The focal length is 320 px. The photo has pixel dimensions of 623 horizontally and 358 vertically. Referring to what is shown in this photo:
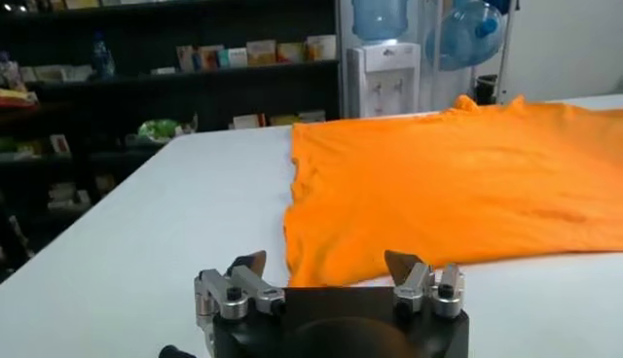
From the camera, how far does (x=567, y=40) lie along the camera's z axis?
1.862 meters

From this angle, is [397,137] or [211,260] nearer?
[211,260]

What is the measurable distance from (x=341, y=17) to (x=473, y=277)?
1.731 m

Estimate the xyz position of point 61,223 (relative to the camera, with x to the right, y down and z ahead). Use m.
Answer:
(-1.517, 0.247, 1.900)

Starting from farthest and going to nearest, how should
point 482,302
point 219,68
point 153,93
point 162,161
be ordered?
1. point 153,93
2. point 219,68
3. point 162,161
4. point 482,302

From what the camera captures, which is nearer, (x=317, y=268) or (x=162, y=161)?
(x=317, y=268)

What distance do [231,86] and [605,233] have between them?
1826mm

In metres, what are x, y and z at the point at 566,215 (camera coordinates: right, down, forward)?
(0.230, 0.030, 0.289)

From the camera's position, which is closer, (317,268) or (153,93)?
(317,268)

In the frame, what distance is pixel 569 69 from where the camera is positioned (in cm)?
193.5

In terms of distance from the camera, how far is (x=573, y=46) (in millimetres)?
1877

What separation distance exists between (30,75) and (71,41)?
28.9cm

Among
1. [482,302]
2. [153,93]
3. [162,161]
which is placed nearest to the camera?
[482,302]

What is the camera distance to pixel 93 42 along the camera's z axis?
1706 mm

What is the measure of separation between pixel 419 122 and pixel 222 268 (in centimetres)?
46.1

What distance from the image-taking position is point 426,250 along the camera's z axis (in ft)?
0.861

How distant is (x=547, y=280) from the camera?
225 mm

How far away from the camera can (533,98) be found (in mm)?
2003

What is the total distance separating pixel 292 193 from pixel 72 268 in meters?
0.221

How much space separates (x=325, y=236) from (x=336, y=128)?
342mm

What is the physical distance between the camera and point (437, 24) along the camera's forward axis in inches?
59.86

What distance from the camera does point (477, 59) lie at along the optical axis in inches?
59.27

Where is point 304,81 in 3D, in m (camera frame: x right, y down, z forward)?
(-0.059, -0.578, 1.836)
